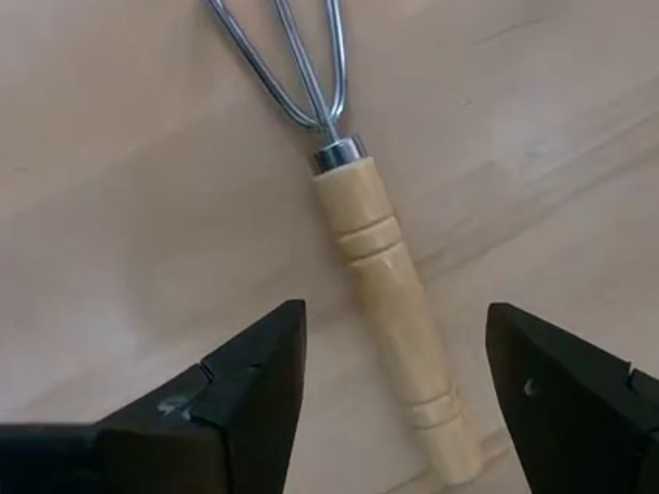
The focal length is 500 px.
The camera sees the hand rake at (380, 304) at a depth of 14.0 cm.
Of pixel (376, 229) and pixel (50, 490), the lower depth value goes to pixel (50, 490).
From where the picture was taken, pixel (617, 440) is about 5.9 cm away.
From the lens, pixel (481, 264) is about 15.3 cm away.
